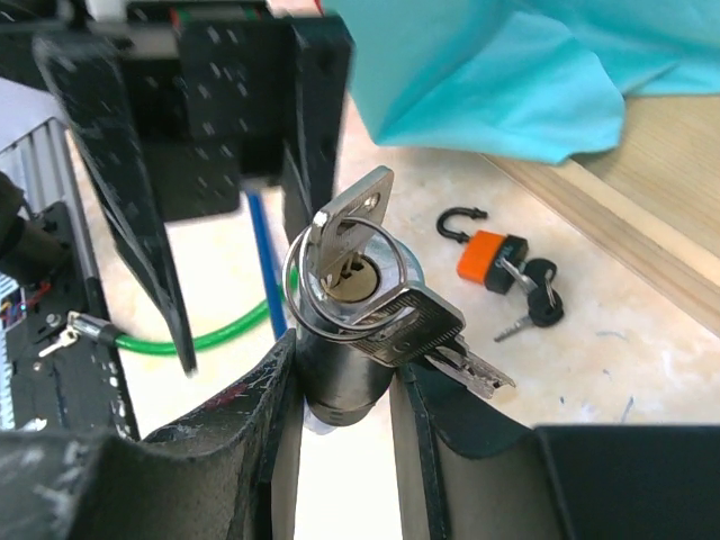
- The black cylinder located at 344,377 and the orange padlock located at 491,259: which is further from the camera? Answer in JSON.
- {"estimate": "orange padlock"}
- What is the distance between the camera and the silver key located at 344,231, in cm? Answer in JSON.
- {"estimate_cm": 10.0}
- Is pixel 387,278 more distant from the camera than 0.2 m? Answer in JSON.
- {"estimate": false}
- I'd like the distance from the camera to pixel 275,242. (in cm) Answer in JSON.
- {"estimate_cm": 48.2}
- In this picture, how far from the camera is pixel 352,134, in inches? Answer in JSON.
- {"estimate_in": 20.4}
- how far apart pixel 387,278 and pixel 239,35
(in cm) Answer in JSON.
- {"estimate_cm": 11.9}
